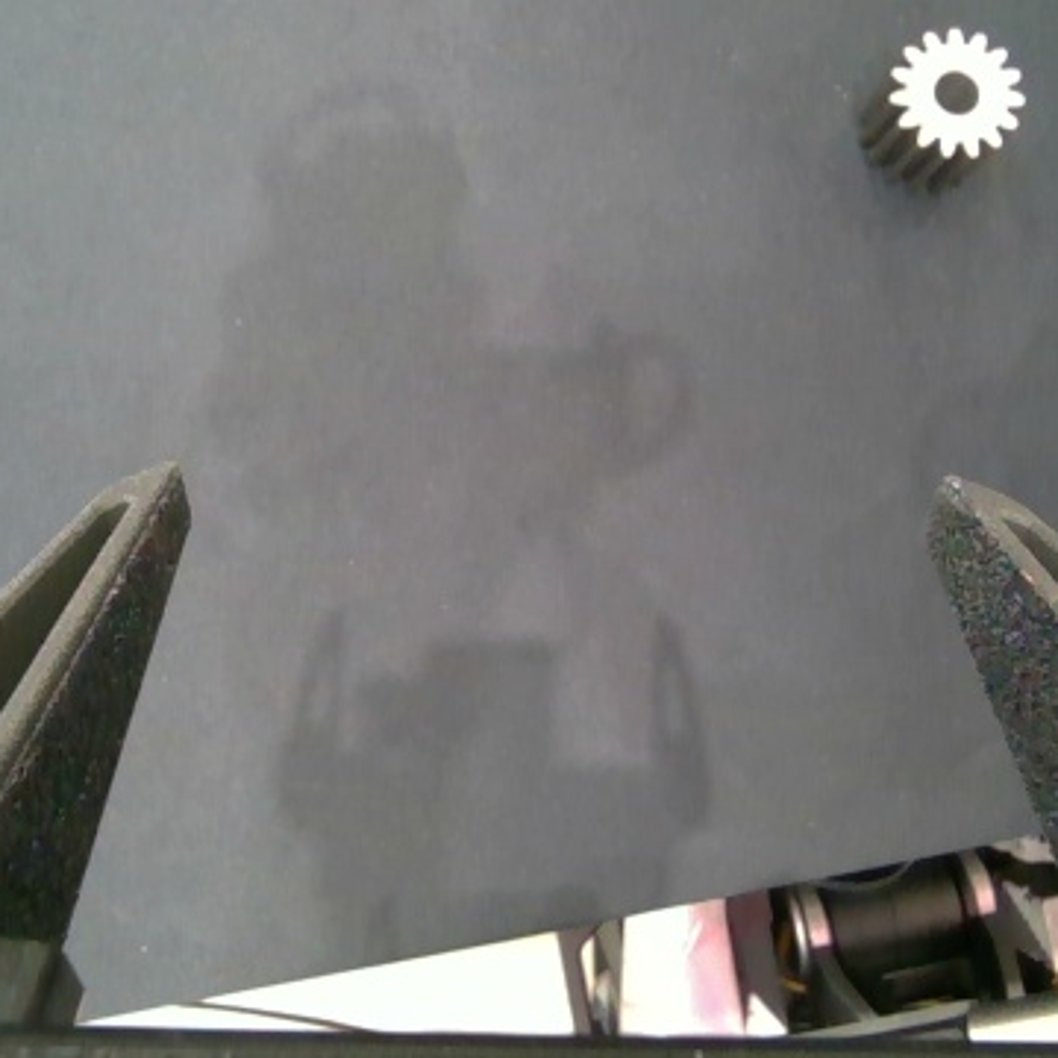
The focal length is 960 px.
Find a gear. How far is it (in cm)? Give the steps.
Location: (953, 101)
Edge pixels: (892, 76), (1000, 142)
Size in the image = sqrt((1000 - 892)**2 + (142 - 76)**2) = 127 px
Physical size ~ 4.0 cm
Depth = focal length * physical size / size in the image = 960 * 4.0 / 127 = 30.2 cm
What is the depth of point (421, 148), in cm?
32.1
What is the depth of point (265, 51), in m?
0.32
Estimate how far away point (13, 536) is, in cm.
30.7
